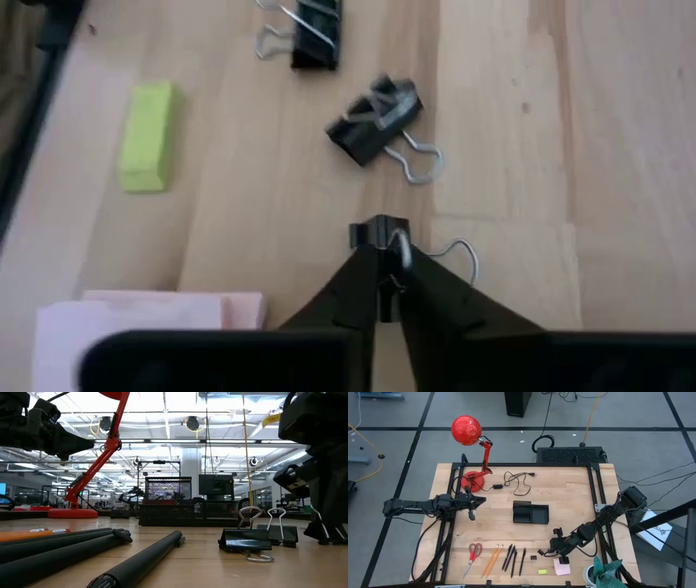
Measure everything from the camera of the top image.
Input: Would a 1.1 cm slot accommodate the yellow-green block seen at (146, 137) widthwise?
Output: No.
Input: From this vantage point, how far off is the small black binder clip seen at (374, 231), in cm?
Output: The small black binder clip seen at (374, 231) has a depth from the camera of 11.8 cm.
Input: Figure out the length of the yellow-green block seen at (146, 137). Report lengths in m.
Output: The physical length of the yellow-green block seen at (146, 137) comes to roughly 0.048 m.
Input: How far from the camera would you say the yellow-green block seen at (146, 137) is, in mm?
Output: The distance from the camera to the yellow-green block seen at (146, 137) is 147 mm.
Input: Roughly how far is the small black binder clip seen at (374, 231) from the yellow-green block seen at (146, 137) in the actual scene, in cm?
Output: The estimated distance from the yellow-green block seen at (146, 137) to the small black binder clip seen at (374, 231) is 10.5 cm.
